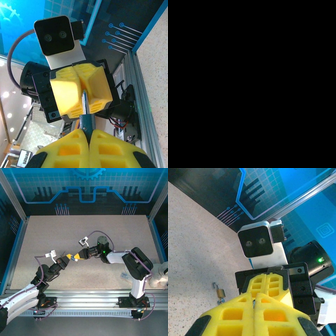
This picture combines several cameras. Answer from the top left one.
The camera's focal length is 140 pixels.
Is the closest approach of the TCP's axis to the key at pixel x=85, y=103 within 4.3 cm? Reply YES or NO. YES
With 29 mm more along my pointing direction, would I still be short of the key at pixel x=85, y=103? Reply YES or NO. NO
